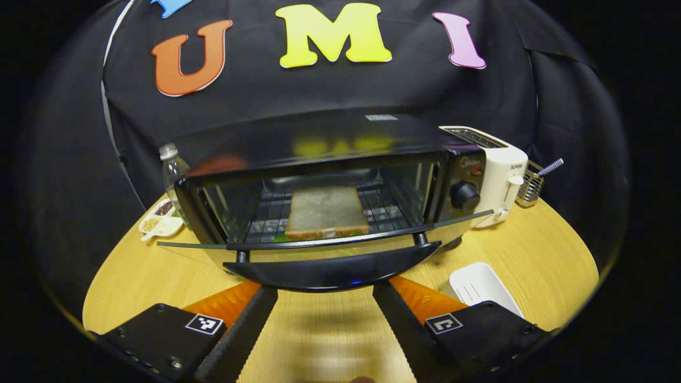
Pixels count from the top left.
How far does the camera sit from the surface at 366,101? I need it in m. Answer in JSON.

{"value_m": 0.555}

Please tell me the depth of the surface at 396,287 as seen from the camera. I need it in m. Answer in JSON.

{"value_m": 0.120}

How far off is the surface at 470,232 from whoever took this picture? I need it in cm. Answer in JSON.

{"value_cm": 30.7}

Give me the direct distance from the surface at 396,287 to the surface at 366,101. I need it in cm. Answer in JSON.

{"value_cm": 57.4}

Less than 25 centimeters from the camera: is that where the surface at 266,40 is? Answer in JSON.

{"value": false}

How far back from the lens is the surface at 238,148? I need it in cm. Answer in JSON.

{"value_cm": 21.9}

